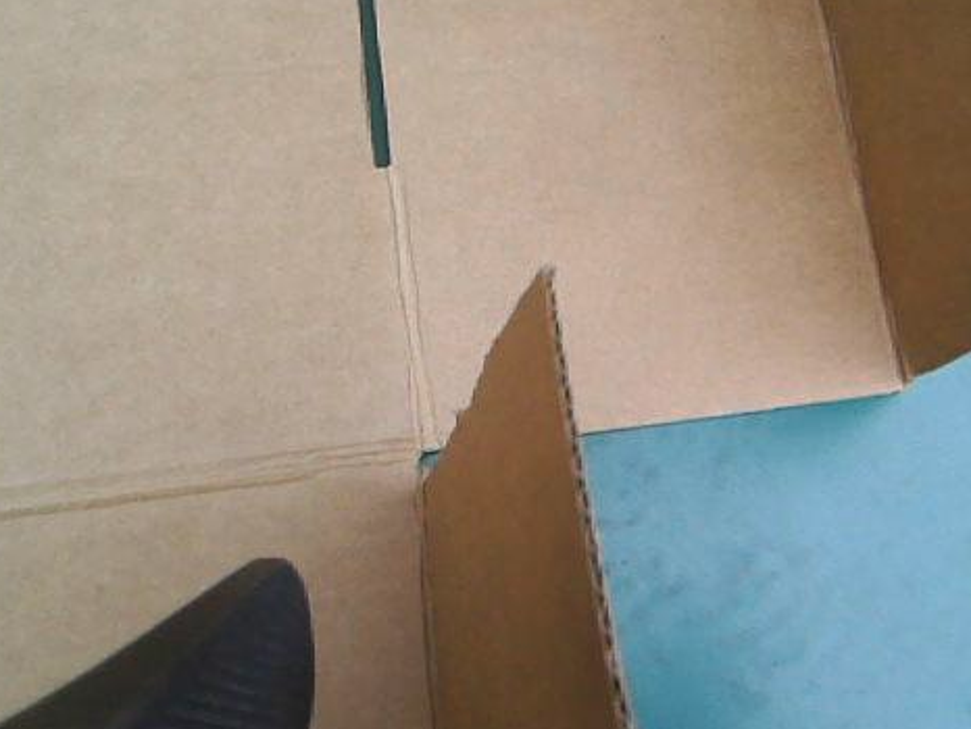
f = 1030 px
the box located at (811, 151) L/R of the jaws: Right
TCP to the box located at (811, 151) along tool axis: 135 mm
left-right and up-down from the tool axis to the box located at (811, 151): Right 38 mm; up 35 mm
